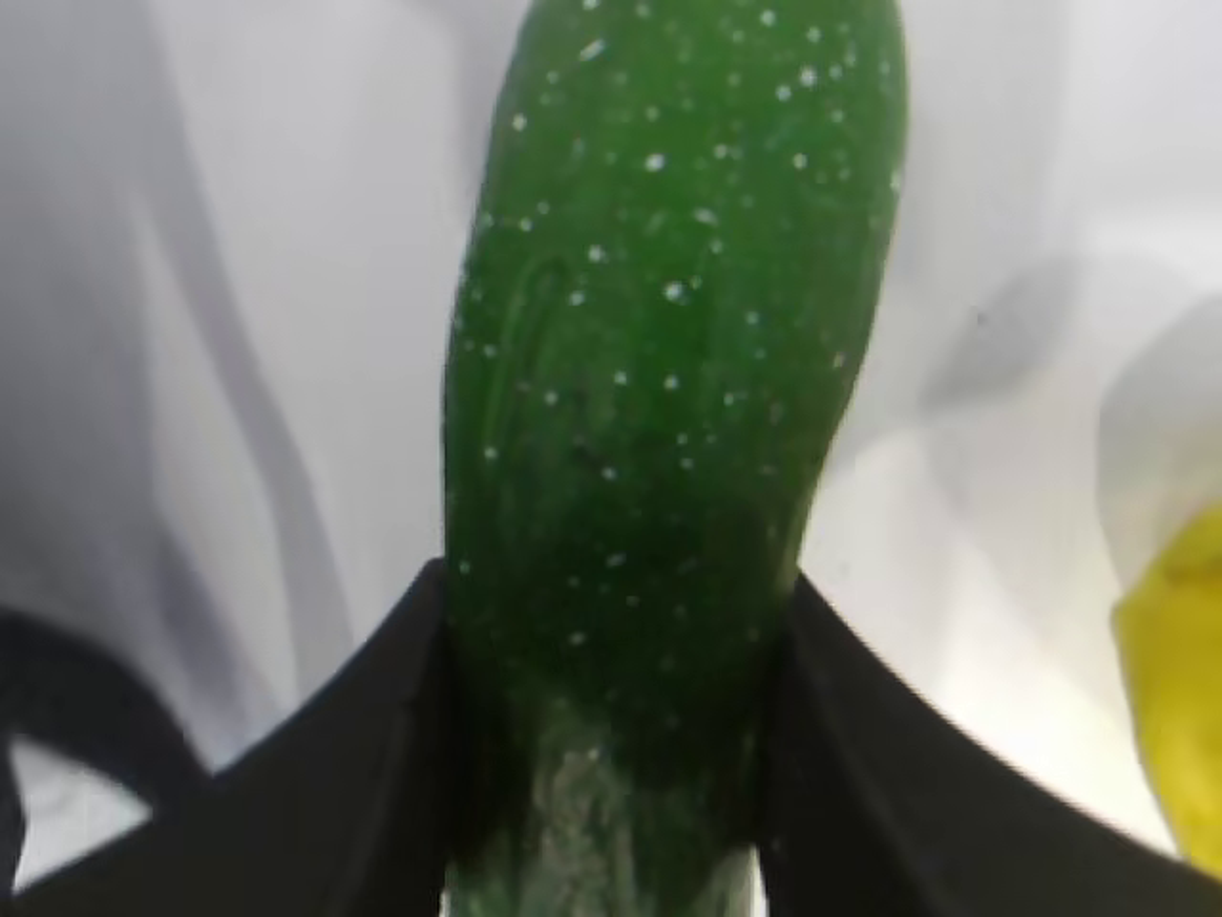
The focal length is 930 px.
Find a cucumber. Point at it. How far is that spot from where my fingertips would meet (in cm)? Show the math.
Where the fingertips would meet: pixel (606, 620), depth ≈ 12.1 cm
Cucumber: pixel (680, 234), depth ≈ 7.3 cm
Ahead = object depth - fingertip depth = 7.3 - 12.1 = -4.8 cm
Right of the fingertips ≈ 0.6 cm
Down from the fingertips ≈ -4.0 cm
Total distance = √(ahead² + right² + down²) = √((-4.8)² + 0.6² + (-4.0)²) = 6.3 cm
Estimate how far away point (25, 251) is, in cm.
16.4
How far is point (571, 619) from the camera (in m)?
0.083
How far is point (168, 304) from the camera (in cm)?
15.8
